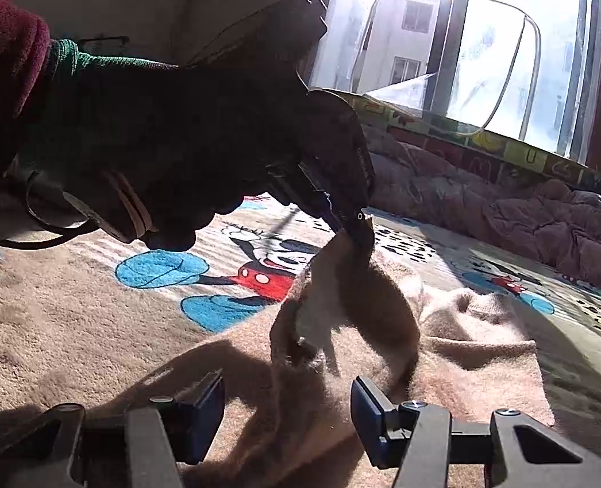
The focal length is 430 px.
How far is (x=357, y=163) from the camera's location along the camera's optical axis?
0.866 feet

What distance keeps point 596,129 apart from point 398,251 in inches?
53.61

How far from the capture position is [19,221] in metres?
0.431

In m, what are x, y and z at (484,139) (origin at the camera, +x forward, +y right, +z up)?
(1.623, 0.754, 0.441)

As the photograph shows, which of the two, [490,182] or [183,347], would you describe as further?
[490,182]

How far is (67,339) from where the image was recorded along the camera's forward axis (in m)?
0.244

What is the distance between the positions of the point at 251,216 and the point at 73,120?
1.950 ft

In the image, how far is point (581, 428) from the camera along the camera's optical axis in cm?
28.0

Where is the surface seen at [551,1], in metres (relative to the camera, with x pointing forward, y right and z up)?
(1.500, 1.155, 1.150)

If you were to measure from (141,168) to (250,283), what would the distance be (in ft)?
0.803

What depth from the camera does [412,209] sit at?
1.412 metres

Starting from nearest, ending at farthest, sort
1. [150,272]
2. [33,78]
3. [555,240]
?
[33,78] < [150,272] < [555,240]

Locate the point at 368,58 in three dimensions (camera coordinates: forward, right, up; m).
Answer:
(1.848, 0.313, 0.864)

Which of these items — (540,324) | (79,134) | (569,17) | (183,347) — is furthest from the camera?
(569,17)

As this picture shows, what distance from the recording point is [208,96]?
0.668 ft

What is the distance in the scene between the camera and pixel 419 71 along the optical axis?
1777 millimetres

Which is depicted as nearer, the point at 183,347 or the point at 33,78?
the point at 33,78

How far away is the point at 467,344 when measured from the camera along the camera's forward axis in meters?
0.327

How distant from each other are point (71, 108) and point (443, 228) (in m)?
1.298

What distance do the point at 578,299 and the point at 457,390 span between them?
0.770 metres

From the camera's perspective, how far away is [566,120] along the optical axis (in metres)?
1.570

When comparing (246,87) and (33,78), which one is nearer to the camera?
(33,78)

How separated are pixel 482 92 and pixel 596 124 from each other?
520 millimetres
